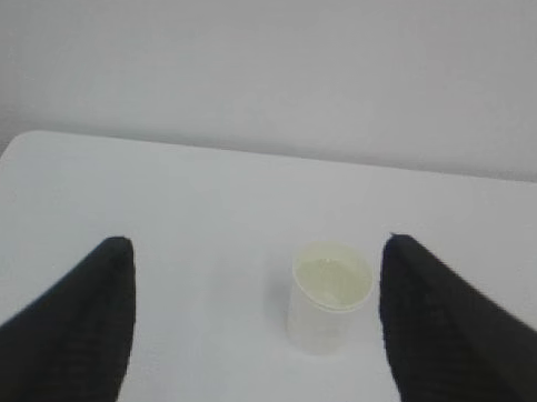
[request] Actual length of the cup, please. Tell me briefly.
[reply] That's around 9.9 cm.
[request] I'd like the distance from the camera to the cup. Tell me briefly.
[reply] I'd say 49.4 cm.
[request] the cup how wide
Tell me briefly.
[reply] Something like 6.1 cm.
